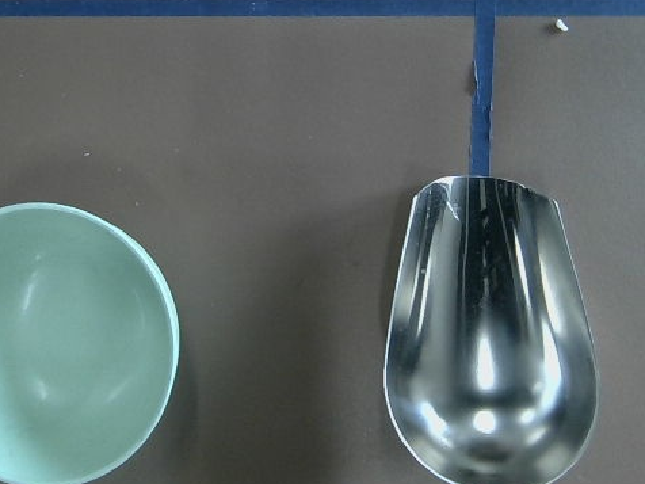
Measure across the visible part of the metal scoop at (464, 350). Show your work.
Real span ≈ 9.7 cm
Endpoints: (386, 350), (592, 350)
Apparent span = 592 - 386 = 206 px
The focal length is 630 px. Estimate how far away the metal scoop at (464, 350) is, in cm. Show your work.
Depth = focal length * real span / apparent span = 630 * 9.7 / 206 = 29.7 cm
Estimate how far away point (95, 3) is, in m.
0.35
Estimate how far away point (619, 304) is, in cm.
32.2
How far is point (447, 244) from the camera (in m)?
0.32
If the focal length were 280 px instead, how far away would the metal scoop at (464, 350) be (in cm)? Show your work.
Depth = focal length * real span / apparent span = 280 * 9.7 / 206 = 13.2 cm
